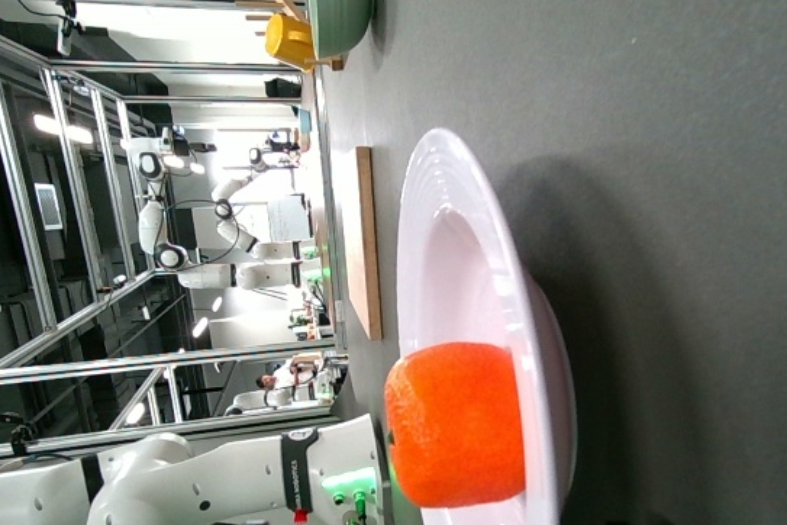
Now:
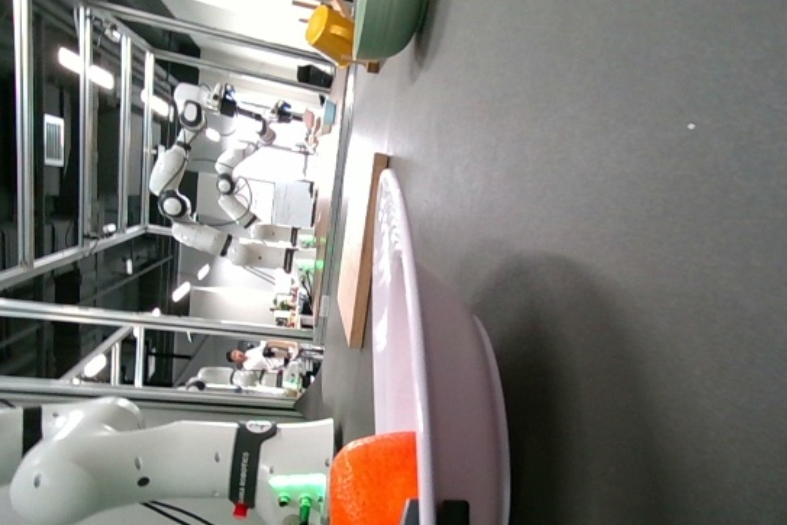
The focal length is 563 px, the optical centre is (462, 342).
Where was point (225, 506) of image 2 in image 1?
[285, 515]
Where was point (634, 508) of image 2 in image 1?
[649, 403]
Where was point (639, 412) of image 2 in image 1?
[638, 315]
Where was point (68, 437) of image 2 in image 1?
[127, 477]
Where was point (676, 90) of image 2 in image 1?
[614, 11]
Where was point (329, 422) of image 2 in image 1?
[366, 418]
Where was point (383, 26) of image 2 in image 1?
[338, 19]
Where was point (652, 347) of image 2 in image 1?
[638, 253]
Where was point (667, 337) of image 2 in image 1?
[648, 240]
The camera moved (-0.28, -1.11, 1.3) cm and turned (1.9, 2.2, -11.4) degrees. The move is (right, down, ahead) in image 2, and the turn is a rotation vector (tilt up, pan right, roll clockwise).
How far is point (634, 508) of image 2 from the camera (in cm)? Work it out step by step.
In image 1: (649, 403)
Lens distortion: small
Corrected for the turn = (649, 403) rotated by (-1.9, -2.2, 11.4) degrees = (609, 455)
Disparity in y = 455 - 508 = -53 px
Pixels from centre = 455 - 342 = 113 px
Depth = (focal length · move down - pixels from centre · move ahead) / disparity = (563 · (-1.11) - 113 · 1.3) / (-53) = (-624.93 - 146.9) / (-53) = -771.83 / (-53) = 14.6 cm
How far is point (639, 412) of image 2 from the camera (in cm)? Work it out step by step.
In image 1: (638, 315)
Lens distortion: small
Corrected for the turn = (638, 315) rotated by (-1.9, -2.2, 11.4) degrees = (615, 367)
Disparity in y = 367 - 412 = -45 px
Pixels from centre = 367 - 342 = 25 px
Depth = (focal length · move down - pixels from centre · move ahead) / disparity = (563 · (-1.11) - 25 · 1.3) / (-45) = (-624.93 - 32.5) / (-45) = -657.43 / (-45) = 14.6 cm
